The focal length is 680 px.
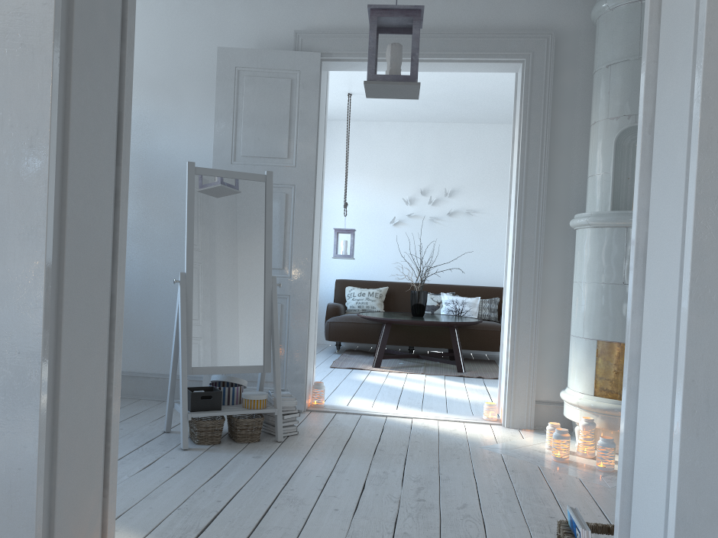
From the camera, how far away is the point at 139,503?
2.62 meters

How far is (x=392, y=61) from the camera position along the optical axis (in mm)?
2763

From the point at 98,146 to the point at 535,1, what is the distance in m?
3.53

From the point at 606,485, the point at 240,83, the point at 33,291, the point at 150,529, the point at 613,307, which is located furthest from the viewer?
the point at 240,83

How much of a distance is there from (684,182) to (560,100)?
318 cm

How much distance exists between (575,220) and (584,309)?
20.3 inches

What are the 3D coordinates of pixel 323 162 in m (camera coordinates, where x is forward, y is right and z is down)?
(4.74, -0.25, -0.74)

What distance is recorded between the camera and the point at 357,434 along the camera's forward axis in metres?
3.91

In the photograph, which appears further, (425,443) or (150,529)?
(425,443)

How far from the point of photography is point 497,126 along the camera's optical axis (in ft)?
27.2

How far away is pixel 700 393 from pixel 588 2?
3.69m

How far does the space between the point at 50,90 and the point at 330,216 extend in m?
7.11

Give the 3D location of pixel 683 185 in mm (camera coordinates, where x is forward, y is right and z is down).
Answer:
(1344, 635, -164)

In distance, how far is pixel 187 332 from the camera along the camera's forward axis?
3.56 metres

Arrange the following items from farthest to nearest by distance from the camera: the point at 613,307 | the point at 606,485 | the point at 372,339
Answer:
the point at 372,339 → the point at 613,307 → the point at 606,485

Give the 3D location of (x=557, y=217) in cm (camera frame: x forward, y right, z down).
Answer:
(432, 125, -32)

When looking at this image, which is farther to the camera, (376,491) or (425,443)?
(425,443)

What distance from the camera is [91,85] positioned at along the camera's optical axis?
1.57 m

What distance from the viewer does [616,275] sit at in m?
3.72

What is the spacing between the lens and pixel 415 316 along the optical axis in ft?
23.1

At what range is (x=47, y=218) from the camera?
1408 millimetres

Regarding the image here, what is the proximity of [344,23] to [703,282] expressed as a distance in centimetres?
369

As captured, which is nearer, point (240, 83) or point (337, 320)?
point (240, 83)
